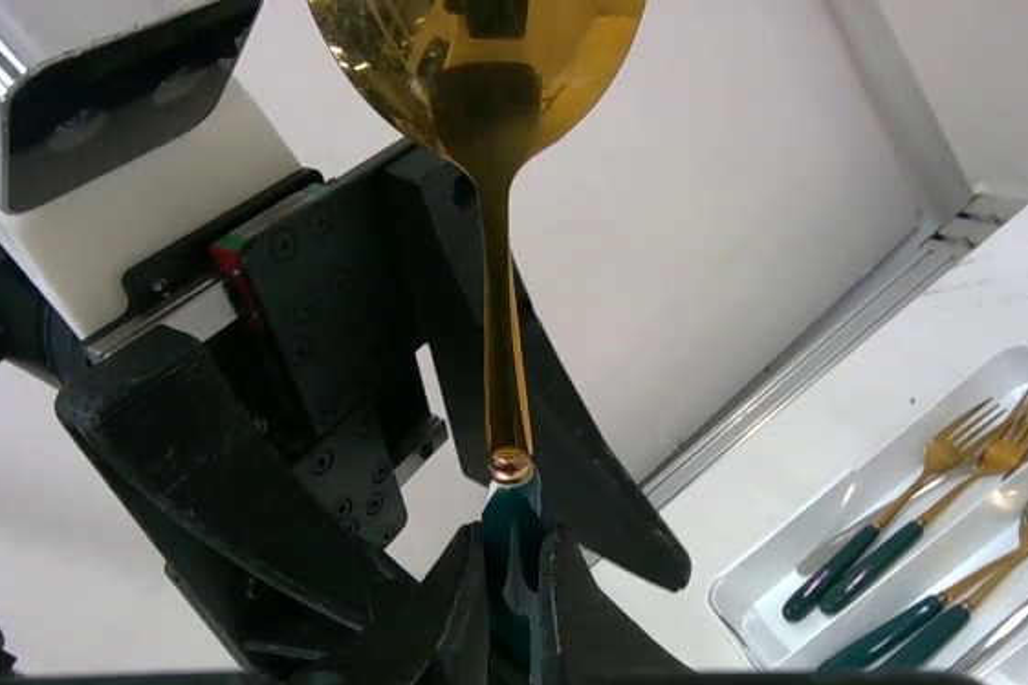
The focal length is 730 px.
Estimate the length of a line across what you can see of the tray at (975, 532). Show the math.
Actual span ~ 9.8 cm
Edges: (886, 445), (966, 572)
Span in the image = sqrt((966 - 886)**2 + (572 - 445)**2) = 150 px
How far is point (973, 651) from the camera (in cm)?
38.5
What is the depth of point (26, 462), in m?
0.614
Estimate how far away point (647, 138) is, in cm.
65.0
